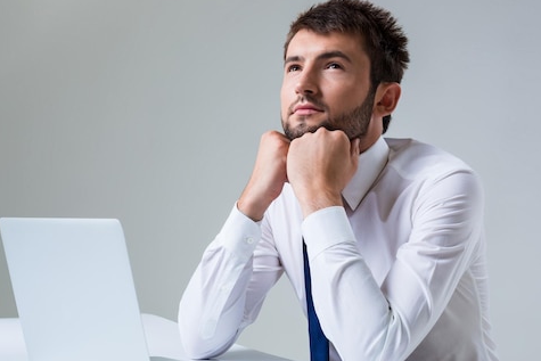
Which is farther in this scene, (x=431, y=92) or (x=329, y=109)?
(x=431, y=92)

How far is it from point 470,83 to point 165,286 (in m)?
1.74

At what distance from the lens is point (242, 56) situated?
423 cm

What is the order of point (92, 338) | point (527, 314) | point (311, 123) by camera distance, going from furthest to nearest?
point (527, 314)
point (311, 123)
point (92, 338)

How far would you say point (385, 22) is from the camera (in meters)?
2.03

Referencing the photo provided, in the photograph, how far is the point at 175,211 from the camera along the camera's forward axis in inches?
166

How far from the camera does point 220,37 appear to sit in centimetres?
424

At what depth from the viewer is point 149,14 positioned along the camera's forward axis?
167 inches

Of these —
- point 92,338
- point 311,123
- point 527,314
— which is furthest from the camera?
point 527,314

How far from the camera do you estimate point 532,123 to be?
385 cm

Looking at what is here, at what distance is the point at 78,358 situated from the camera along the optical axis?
125 centimetres

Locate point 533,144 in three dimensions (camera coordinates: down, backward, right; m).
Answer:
(-0.16, -3.84, 1.16)

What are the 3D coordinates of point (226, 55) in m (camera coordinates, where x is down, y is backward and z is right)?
(-0.62, -4.24, -0.22)

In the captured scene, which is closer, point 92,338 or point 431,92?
point 92,338

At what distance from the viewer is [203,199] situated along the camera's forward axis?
13.8 ft

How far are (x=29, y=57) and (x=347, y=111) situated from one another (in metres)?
2.65

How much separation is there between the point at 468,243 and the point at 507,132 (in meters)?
2.38

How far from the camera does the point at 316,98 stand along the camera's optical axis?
75.1 inches

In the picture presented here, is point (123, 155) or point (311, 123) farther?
point (123, 155)

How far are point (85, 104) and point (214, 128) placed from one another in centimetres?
64

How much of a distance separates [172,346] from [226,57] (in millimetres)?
2617

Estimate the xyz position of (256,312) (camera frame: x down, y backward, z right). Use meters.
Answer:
(0.29, -1.89, -0.03)

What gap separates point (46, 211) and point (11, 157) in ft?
1.00
